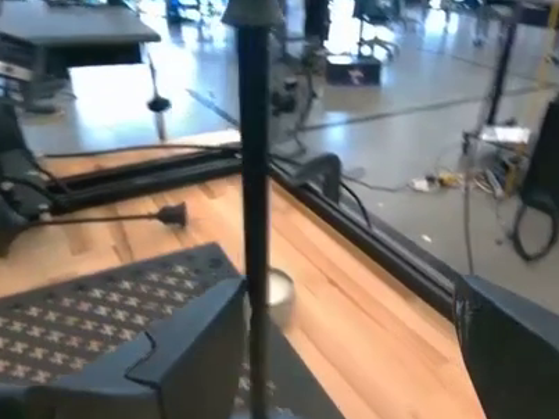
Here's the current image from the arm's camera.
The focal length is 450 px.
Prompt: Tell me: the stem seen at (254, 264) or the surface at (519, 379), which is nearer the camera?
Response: The surface at (519, 379) is the nearer one.

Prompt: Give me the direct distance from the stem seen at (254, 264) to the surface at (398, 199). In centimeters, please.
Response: I'd say 255.0 cm.

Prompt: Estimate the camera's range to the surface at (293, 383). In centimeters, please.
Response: Roughly 21.1 cm from the viewpoint.

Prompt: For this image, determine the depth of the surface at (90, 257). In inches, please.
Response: It's about 20.7 in away.

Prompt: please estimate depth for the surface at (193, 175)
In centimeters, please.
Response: Around 69.1 cm.

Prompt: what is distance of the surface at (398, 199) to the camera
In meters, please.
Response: Estimated at 2.560 m.

